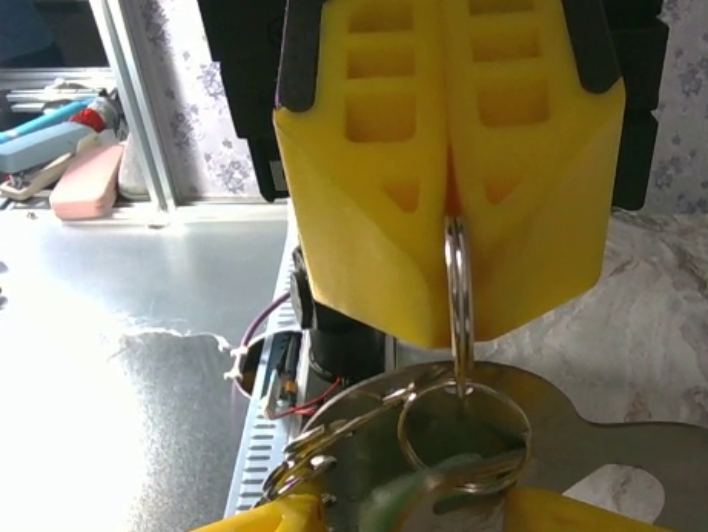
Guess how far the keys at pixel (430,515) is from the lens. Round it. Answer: approx. 9 cm
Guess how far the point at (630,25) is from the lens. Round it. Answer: approx. 13 cm
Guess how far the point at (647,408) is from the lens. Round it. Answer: approx. 50 cm
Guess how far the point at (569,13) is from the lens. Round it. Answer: approx. 9 cm
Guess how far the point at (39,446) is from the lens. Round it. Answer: approx. 52 cm
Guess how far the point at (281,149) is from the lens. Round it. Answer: approx. 9 cm
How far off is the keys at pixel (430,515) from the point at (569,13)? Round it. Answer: approx. 8 cm
